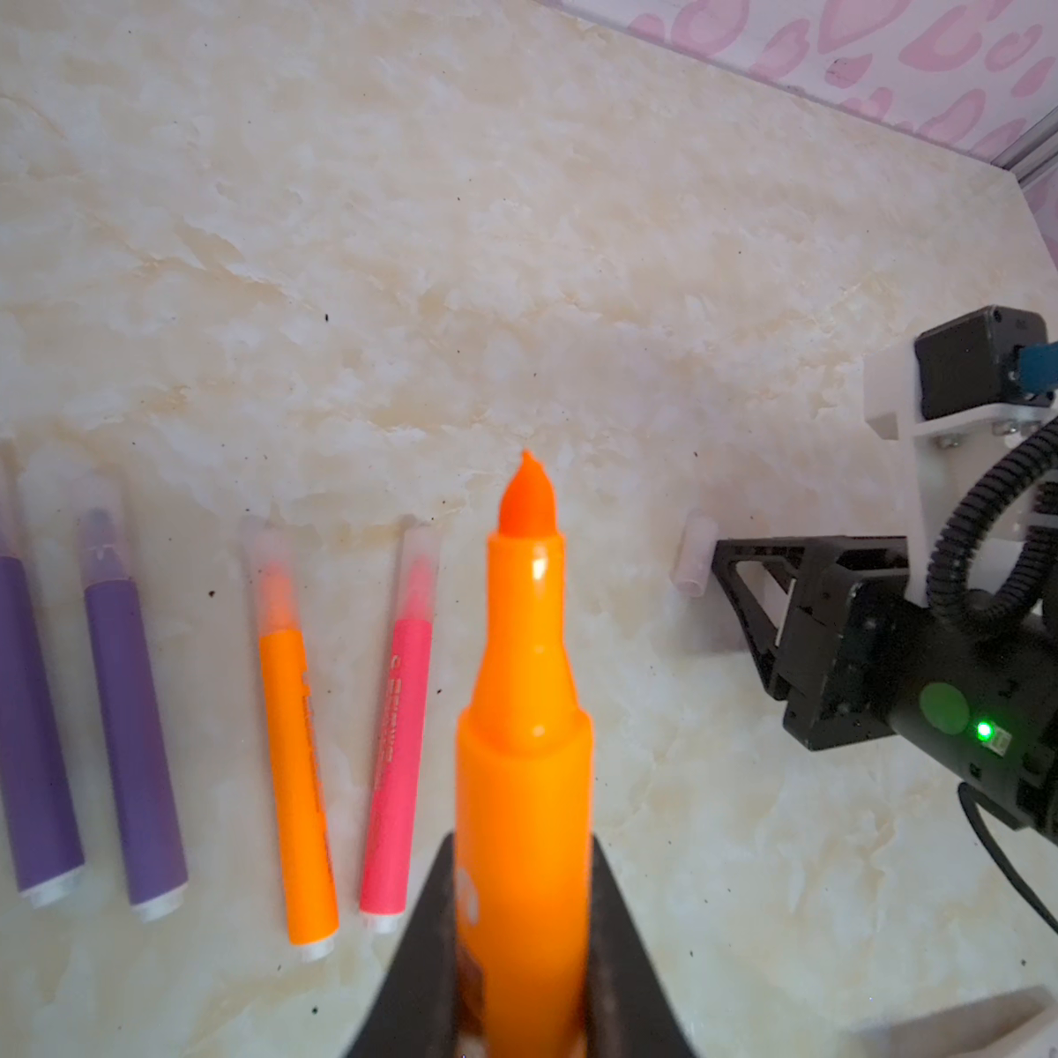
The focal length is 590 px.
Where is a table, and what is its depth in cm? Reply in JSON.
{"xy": [426, 227], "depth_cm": 30.5}
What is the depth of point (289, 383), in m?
0.253
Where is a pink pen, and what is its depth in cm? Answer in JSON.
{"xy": [395, 759], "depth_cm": 21.4}
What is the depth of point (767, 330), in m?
0.381
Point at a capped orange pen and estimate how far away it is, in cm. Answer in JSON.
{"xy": [297, 779], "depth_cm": 19.8}
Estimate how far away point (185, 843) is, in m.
0.192
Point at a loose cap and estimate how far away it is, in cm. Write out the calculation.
Pixel: (694, 558)
Edge pixels: (685, 594), (706, 515)
Span in pixels = √((706 − 685)² + (594 − 515)²) = 82 px
True span ≈ 4.3 cm
Distance = focal length × true span / span in pixels = 590 × 4.3 / 82 = 30.9 cm
